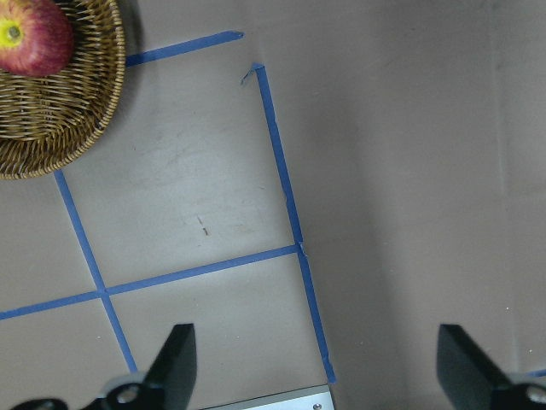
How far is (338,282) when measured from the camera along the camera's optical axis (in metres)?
0.470

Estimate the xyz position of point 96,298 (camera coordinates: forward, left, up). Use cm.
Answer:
(46.5, 21.2, -11.1)

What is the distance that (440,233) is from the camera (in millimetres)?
458

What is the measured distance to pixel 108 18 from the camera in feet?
1.212

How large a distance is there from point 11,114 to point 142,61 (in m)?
0.147

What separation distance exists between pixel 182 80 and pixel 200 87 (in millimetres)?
19

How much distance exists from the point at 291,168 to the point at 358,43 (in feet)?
0.477

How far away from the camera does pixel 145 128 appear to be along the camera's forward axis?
1.367ft

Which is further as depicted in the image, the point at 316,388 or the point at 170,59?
the point at 316,388

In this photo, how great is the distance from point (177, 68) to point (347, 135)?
0.191 meters

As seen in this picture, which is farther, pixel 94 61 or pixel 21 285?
pixel 21 285

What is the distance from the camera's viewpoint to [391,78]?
1.351 feet

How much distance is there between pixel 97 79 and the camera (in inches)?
15.54

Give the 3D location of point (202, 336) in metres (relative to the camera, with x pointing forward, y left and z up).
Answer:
(0.484, 0.091, -0.163)

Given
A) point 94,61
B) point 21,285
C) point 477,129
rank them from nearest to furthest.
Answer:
point 94,61
point 477,129
point 21,285

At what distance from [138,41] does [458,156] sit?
1.177 feet

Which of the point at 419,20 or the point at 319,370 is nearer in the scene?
the point at 419,20

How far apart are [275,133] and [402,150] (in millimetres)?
139

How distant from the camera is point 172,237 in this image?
450mm

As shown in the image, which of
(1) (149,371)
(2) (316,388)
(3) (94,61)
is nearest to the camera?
(1) (149,371)

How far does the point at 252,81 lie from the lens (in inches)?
16.07

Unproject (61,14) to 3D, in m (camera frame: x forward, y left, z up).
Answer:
(0.359, 0.196, 0.173)

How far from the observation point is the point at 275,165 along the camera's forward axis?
0.431 m
